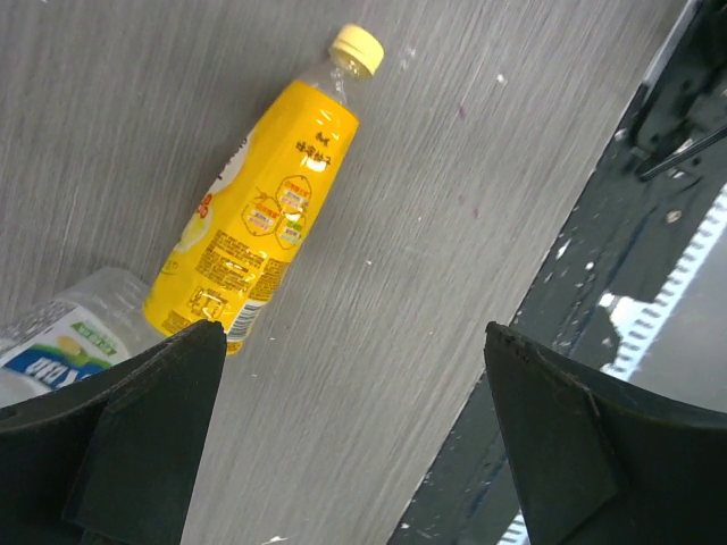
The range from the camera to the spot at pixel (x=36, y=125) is 11.1 inches.
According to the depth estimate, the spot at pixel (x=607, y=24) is 12.0 inches from the camera.
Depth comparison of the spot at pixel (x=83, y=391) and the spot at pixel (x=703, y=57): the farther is the spot at pixel (x=703, y=57).
